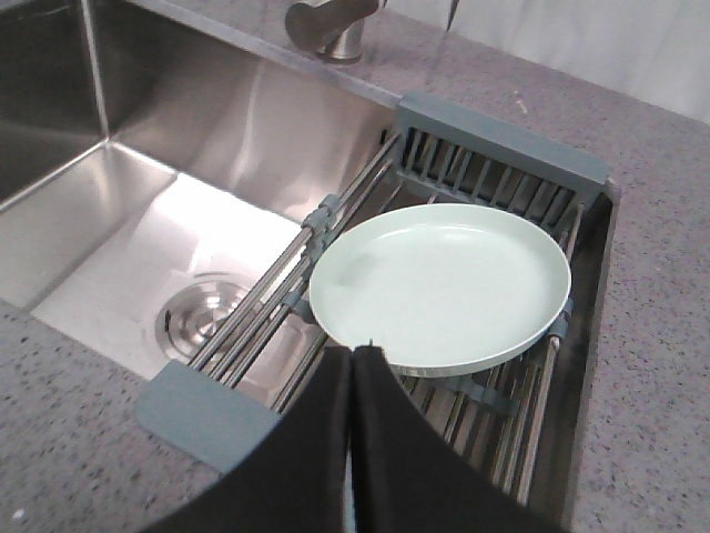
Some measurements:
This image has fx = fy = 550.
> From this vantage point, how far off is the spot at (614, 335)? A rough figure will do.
34 centimeters
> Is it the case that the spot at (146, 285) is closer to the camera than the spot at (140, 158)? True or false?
True
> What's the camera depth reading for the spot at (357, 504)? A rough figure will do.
9 centimeters
